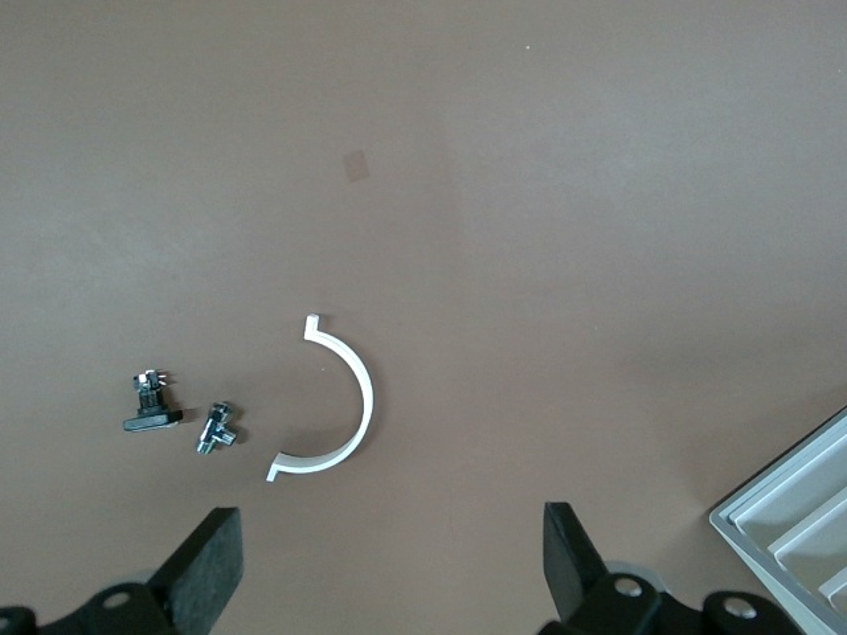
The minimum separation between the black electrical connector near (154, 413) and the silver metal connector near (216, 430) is 1.2 in.
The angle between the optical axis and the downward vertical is 8°.
